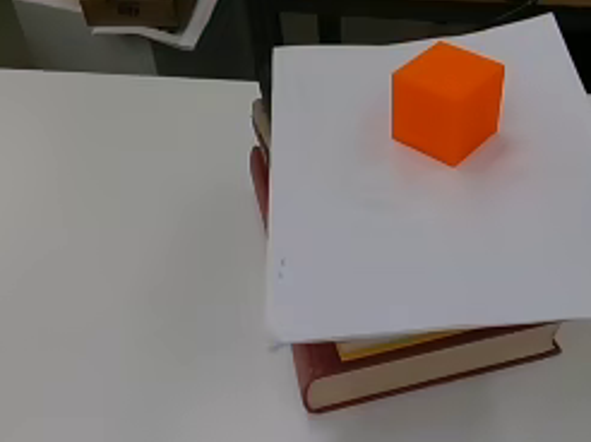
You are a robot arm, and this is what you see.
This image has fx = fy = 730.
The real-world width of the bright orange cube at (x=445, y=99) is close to 0.068 m.
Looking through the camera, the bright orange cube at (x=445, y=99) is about 0.428 m away.
